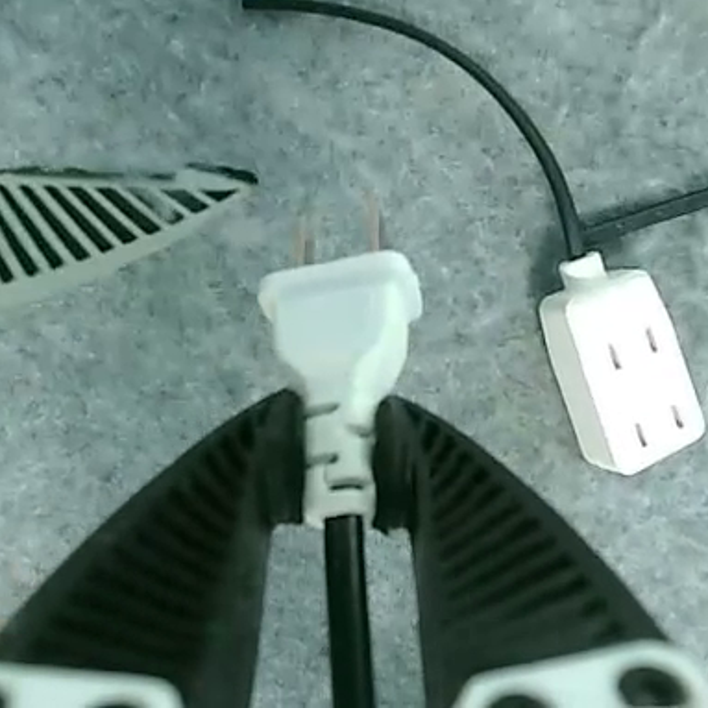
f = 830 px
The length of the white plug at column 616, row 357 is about 0.055 m.
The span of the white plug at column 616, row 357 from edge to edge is 0.032 m.
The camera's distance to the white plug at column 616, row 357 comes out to 0.212 m.
